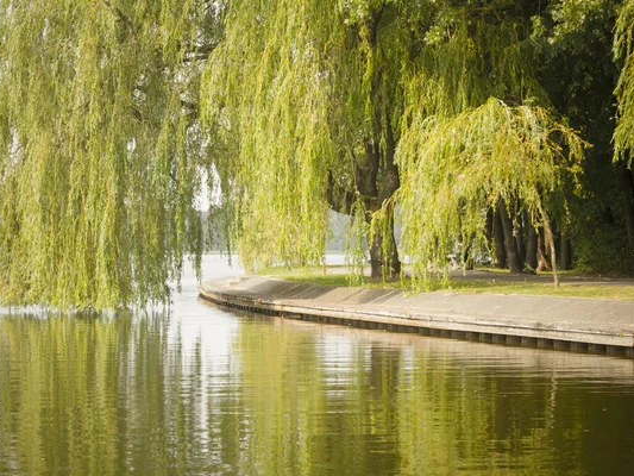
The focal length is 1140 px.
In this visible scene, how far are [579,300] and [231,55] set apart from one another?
10356 millimetres

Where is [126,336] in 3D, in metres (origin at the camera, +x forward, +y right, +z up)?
(24.15, -4.02, -2.07)

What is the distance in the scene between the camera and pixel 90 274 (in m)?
27.4

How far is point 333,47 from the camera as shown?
26.2 metres

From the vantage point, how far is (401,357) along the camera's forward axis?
18633 millimetres

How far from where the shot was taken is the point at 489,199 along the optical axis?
79.3 feet

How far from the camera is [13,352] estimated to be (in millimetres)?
20126

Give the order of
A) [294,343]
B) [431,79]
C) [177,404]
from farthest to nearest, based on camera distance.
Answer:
[431,79], [294,343], [177,404]

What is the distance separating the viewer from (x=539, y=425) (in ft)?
37.1

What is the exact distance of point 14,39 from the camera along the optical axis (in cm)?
2782

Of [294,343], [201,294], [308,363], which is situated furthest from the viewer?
[201,294]

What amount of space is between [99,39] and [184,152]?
132 inches

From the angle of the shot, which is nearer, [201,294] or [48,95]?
[48,95]

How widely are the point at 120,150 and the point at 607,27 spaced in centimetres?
1144

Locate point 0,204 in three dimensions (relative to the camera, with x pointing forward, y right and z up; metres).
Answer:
(28.94, -8.01, 0.86)

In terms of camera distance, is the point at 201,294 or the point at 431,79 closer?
the point at 431,79

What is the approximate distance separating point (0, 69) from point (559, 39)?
45.5 feet

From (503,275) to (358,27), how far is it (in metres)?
12.4

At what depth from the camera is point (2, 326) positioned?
26.9 m

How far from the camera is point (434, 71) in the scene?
25.9 m

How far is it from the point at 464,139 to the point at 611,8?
3968 mm

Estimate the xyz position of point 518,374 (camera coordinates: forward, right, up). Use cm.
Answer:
(1584, 278, -188)

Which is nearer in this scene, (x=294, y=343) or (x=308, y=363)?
(x=308, y=363)
